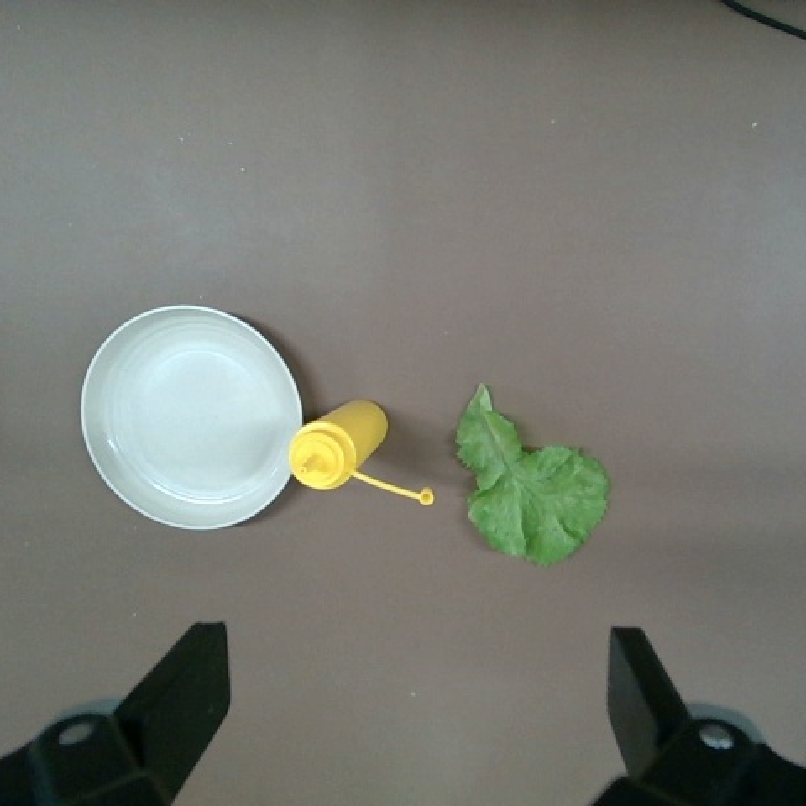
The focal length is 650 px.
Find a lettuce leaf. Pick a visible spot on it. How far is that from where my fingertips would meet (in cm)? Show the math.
Where the fingertips would meet: at (424, 642), depth ~ 16.4 cm
Lettuce leaf: at (539, 502), depth ~ 57.5 cm
Forward = object depth - fingertip depth = 57.5 - 16.4 = 41.1 cm
Right of the fingertips ~ 7.5 cm
Down from the fingertips ~ 2.6 cm
Total distance = sqrt(forward**2 + right**2 + down**2) = sqrt(41.1**2 + 7.5**2 + 2.6**2) = 41.9 cm
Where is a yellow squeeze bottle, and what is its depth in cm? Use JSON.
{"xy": [331, 445], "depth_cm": 43.7}
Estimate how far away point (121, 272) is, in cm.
57.3
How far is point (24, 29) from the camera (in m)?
0.55
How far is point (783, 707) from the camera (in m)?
0.61
